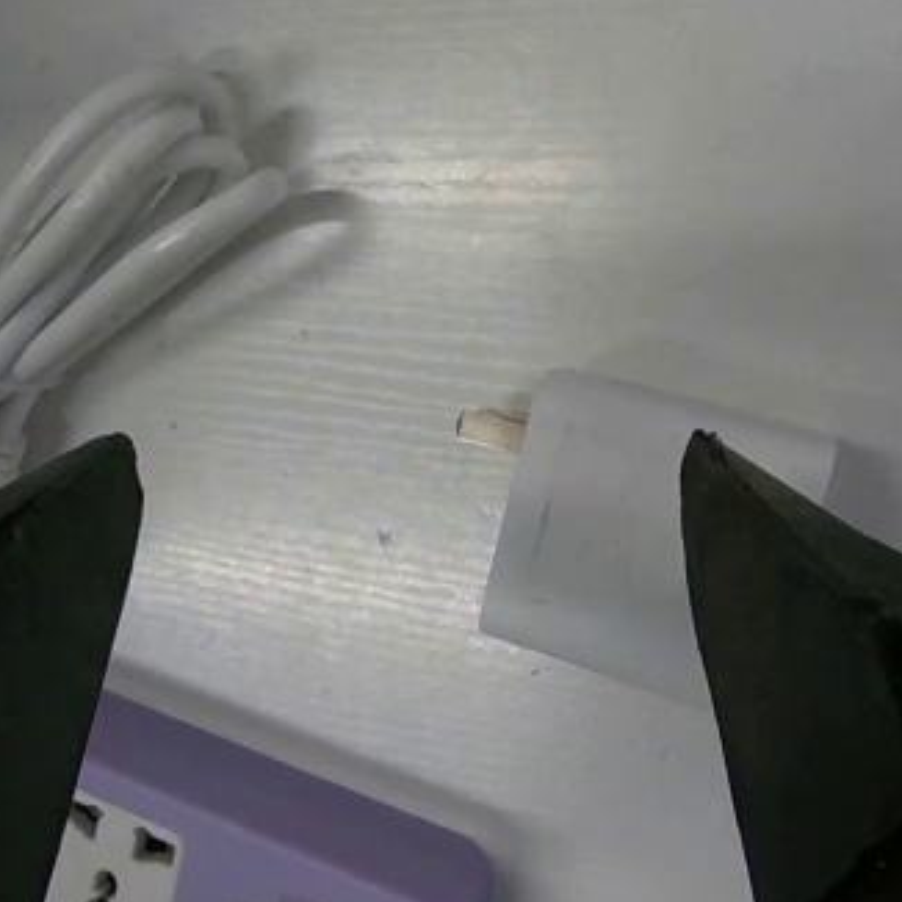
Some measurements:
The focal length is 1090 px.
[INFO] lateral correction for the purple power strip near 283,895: left
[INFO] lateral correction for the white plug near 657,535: right
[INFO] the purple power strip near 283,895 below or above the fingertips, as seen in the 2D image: below
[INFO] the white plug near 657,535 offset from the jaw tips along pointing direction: 1.8cm
